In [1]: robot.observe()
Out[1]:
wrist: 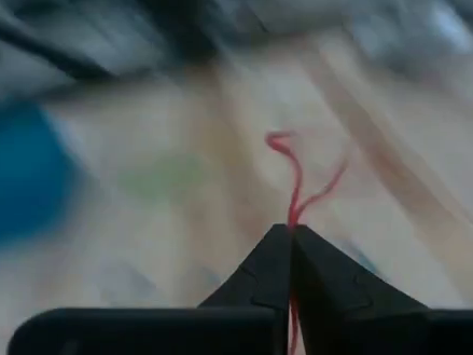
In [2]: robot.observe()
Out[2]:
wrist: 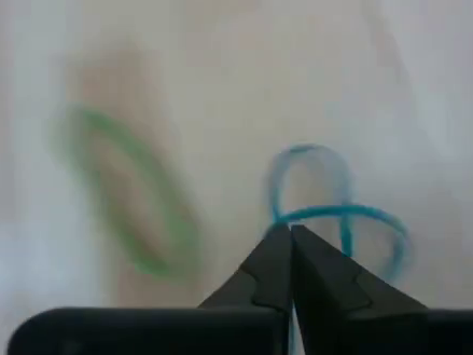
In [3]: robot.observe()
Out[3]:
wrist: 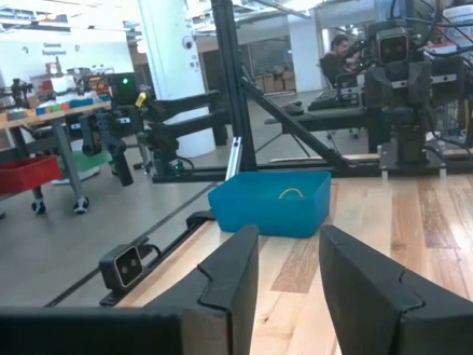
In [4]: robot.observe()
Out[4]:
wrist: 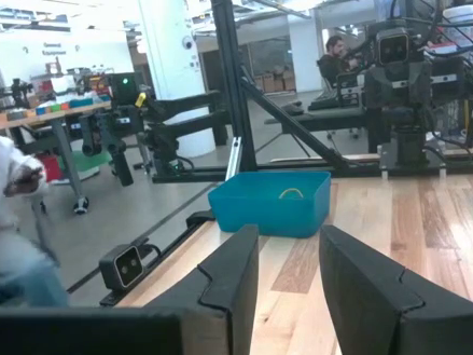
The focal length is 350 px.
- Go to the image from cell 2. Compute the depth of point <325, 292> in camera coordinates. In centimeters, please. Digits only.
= 6.8
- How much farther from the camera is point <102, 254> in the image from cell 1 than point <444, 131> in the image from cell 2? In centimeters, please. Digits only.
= 20.1
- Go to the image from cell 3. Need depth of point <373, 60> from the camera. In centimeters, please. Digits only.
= 58.9
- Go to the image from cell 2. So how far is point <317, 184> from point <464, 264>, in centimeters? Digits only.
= 6.0
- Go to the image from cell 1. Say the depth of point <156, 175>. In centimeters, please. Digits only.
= 40.3
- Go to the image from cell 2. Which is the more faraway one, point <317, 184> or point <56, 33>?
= point <56, 33>
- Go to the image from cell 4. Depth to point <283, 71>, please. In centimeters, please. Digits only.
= 423.9
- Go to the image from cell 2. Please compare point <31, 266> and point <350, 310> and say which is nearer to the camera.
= point <350, 310>
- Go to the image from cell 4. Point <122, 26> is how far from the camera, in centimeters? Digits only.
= 474.6
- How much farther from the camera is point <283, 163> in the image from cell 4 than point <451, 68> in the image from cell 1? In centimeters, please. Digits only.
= 44.7
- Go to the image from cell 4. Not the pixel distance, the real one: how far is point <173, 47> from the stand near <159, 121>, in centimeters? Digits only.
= 298.2
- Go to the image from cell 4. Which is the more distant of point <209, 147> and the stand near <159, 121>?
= point <209, 147>
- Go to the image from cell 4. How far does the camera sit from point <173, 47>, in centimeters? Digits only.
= 356.1
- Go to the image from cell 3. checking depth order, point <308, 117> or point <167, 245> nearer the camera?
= point <167, 245>
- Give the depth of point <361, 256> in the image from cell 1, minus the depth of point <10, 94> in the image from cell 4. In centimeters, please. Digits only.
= -314.0
